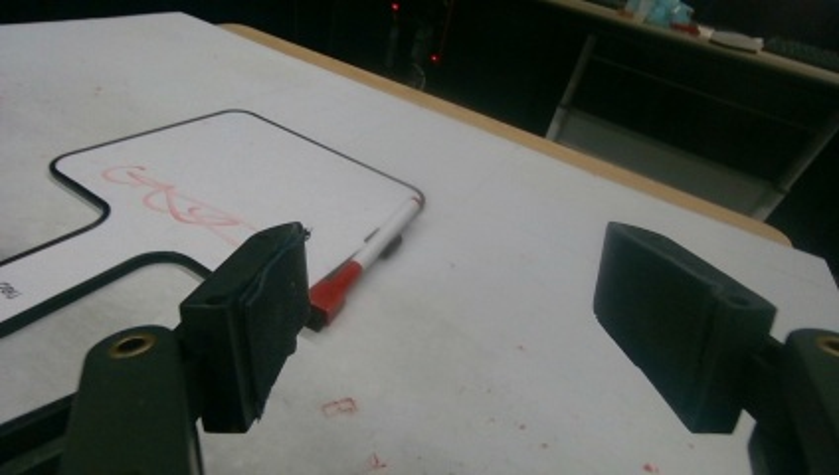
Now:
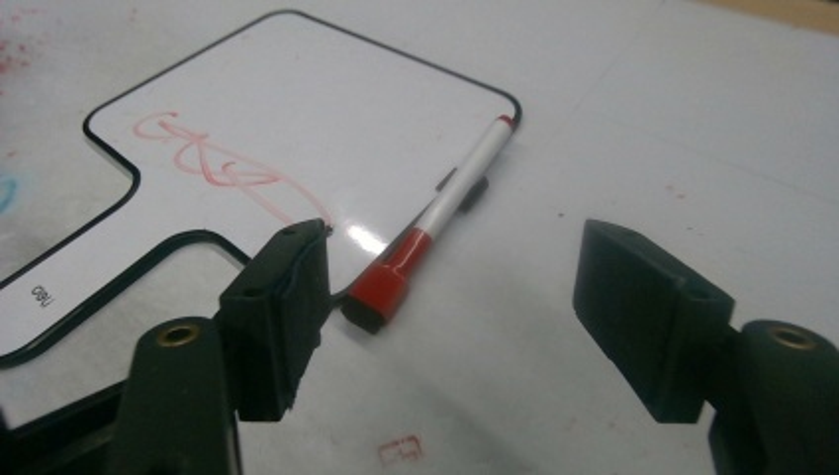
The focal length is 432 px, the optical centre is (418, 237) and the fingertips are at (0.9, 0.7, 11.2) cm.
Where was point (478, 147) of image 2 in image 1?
[395, 215]
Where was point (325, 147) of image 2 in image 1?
[277, 206]
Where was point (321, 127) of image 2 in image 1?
[273, 192]
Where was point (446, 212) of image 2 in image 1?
[372, 255]
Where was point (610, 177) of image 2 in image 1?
[486, 245]
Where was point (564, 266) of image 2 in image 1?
[457, 296]
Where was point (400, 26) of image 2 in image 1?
[335, 136]
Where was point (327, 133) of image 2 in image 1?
[278, 197]
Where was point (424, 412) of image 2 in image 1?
[358, 383]
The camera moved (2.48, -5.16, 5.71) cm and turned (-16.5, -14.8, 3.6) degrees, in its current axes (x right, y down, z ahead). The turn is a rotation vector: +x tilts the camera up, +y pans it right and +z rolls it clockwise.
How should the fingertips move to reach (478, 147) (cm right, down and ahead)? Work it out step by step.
In image 1: (395, 215)
Lens distortion: small
Without the rotation = (395, 215) rotated by (16.5, 14.8, -3.6) degrees = (505, 80)
Parallax in y = 80 - 147 = -67 px
Pixels from centre = 80 - 237 = -157 px
Depth = (focal length * move down - pixels from centre * move ahead) / parallax = (432 * (-5.16) - (-157) * 5.71) / (-67) = (-2229.12 - (-896.47)) / (-67) = -1332.65 / (-67) = 19.9 cm
Right of the camera = (x - centre x) * depth / focal length = (478 - 418) * 19.9 / 432 = 2.8 cm
Down from the camera = (y - centre y) * depth / focal length = (147 - 237) * 19.9 / 432 = -4.1 cm
Offset = (right, down, depth) - fingertips = (2.8, -4.1, 19.9) - (0.9, 0.7, 11.2) = (1.9, -4.8, 8.7) cm
Is that point where the fingertips would close? no
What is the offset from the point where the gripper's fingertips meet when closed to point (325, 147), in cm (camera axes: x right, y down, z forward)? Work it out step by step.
In image 1: (277, 206)
Lens distortion: small
Without the rotation = (277, 206) rotated by (16.5, 14.8, -3.6) degrees = (383, 85)
Parallax in y = 85 - 147 = -62 px
Pixels from centre = 85 - 237 = -152 px
Depth = (focal length * move down - pixels from centre * move ahead) / parallax = (432 * (-5.16) - (-152) * 5.71) / (-62) = (-2229.12 - (-867.92)) / (-62) = -1361.2 / (-62) = 22.0 cm
Right of the camera = (x - centre x) * depth / focal length = (325 - 418) * 22.0 / 432 = -4.7 cm
Down from the camera = (y - centre y) * depth / focal length = (147 - 237) * 22.0 / 432 = -4.6 cm
Offset = (right, down, depth) - fingertips = (-4.7, -4.6, 22.0) - (0.9, 0.7, 11.2) = (-5.6, -5.3, 10.8) cm
Is that point where the fingertips would close? no
